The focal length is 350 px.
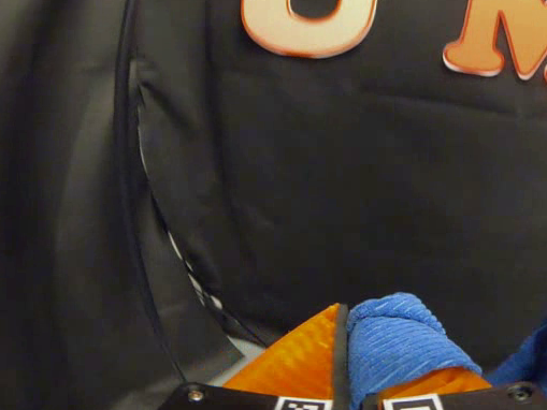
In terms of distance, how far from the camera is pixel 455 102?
51.3 centimetres

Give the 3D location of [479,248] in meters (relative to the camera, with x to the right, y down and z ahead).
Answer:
(0.411, 0.119, 0.611)

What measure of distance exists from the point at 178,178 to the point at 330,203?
37.8 cm

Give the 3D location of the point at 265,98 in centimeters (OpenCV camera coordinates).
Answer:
(-2.1, -23.9, 65.7)

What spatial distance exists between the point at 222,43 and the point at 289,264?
578mm

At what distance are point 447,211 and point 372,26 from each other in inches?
16.87

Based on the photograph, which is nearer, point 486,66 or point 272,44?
point 486,66

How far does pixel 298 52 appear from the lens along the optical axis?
0.589m

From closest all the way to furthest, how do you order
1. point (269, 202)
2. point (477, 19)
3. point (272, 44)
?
point (477, 19)
point (272, 44)
point (269, 202)

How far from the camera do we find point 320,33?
555 mm

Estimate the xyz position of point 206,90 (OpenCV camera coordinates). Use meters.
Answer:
(-0.157, -0.275, 0.712)

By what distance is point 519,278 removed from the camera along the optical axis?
1.987ft

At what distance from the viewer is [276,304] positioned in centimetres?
88.1

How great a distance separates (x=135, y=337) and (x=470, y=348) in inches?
32.79

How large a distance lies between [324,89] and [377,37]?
0.495ft

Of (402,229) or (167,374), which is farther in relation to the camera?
(167,374)

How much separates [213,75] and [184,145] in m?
0.201

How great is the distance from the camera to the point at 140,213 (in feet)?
2.496

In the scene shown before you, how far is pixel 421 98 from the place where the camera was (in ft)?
1.754

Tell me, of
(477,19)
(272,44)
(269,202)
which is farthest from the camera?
(269,202)

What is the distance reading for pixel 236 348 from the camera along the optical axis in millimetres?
973

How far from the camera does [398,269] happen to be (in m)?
0.702

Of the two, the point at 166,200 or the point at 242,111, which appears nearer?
the point at 242,111
